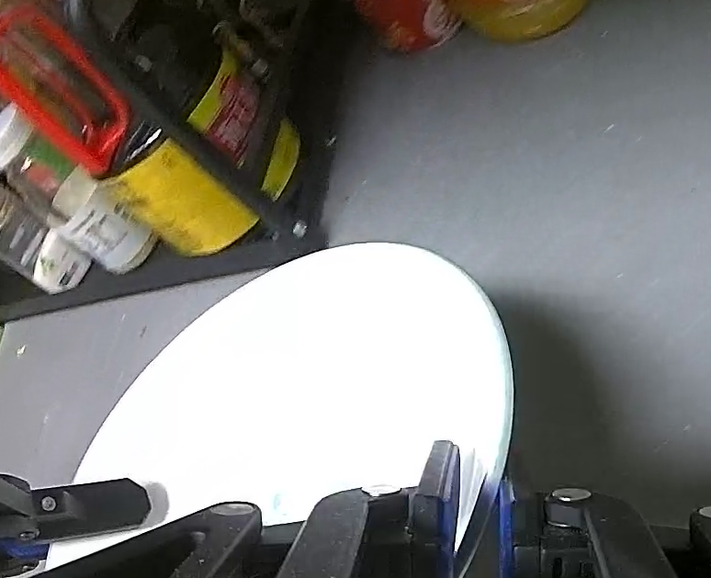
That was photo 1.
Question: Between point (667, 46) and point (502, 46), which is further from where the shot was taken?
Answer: point (502, 46)

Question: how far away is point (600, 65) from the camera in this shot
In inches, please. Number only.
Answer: 11.3

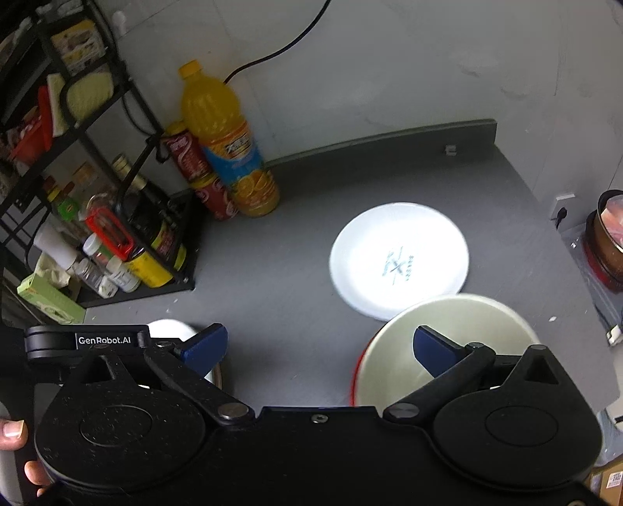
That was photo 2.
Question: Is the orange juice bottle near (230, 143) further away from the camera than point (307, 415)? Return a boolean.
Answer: True

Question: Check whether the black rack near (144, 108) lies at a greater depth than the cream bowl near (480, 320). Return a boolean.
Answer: True

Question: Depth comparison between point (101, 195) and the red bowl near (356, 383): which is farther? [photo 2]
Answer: point (101, 195)

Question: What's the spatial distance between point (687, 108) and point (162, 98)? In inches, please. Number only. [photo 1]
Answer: 8.3

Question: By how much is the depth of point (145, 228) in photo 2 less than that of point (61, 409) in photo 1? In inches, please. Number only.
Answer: 2.2

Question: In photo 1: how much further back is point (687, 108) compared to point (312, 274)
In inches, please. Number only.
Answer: 1.8

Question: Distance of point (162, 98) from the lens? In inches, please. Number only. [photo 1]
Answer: 10.0

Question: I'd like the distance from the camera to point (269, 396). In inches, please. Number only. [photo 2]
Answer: 11.0

